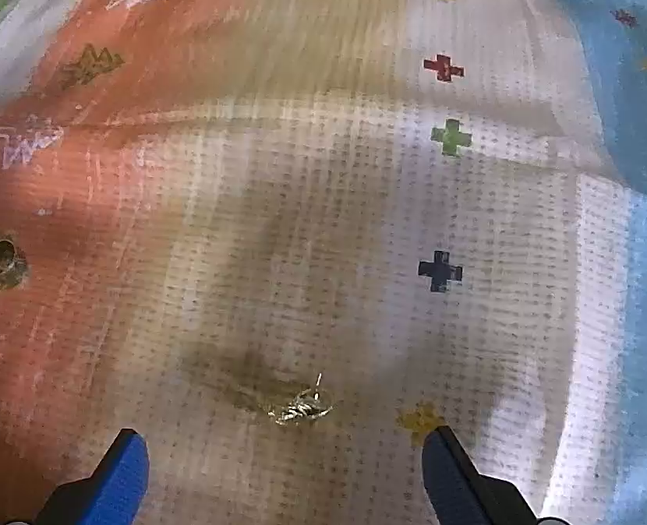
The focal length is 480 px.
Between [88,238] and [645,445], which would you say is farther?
[88,238]

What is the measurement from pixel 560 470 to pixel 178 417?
0.447ft

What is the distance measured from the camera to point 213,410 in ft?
0.51

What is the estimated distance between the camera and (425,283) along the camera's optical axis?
0.562ft

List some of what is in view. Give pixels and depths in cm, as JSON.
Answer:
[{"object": "small gold earring", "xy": [300, 406], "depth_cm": 15.5}]

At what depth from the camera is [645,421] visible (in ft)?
0.49

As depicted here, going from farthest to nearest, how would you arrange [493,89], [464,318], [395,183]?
[493,89] → [395,183] → [464,318]

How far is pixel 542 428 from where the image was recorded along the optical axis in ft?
0.48

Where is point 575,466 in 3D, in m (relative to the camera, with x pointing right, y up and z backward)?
(0.092, -0.069, -0.143)

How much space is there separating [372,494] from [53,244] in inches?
6.38

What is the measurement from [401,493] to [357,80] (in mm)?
171

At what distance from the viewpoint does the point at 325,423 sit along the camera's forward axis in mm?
152

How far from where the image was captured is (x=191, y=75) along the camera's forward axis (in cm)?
21.3

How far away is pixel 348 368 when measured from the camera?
0.16 m

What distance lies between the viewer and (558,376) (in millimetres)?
154

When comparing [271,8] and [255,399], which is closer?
[255,399]

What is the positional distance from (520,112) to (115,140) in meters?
0.18

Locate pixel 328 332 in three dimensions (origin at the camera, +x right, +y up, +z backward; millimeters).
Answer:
(2, -24, -165)
